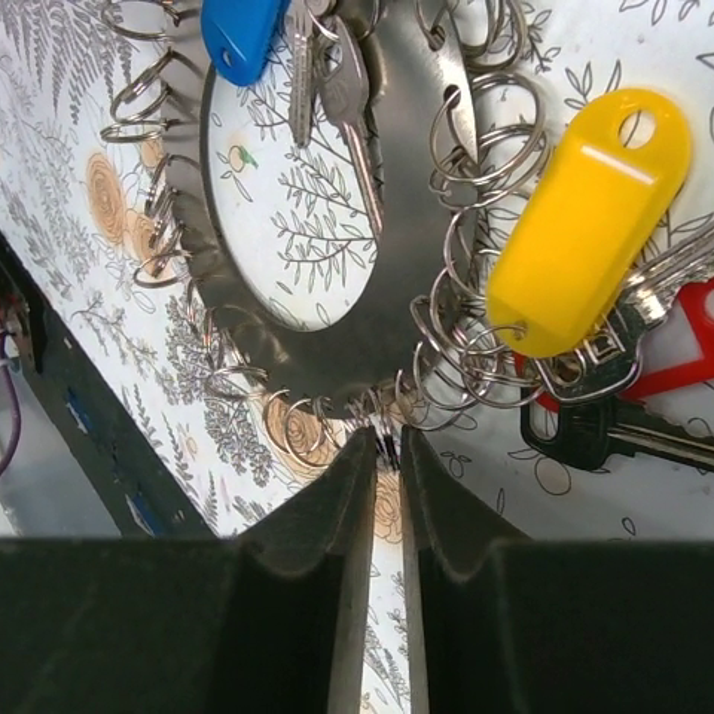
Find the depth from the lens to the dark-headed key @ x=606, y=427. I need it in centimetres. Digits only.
11.3
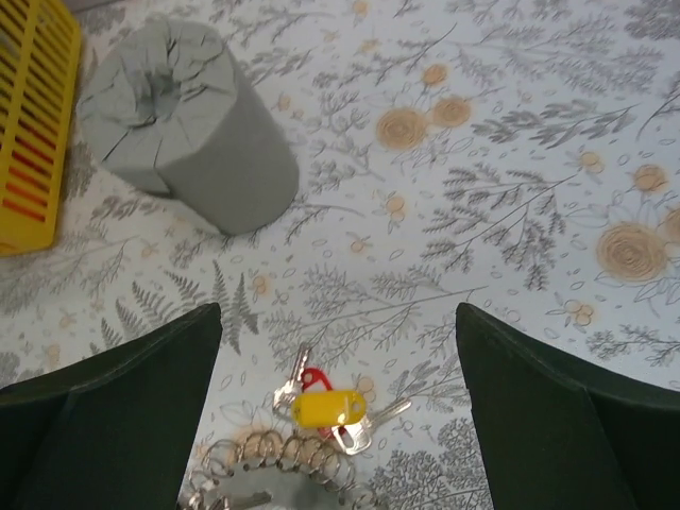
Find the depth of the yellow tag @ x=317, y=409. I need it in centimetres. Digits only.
26.6
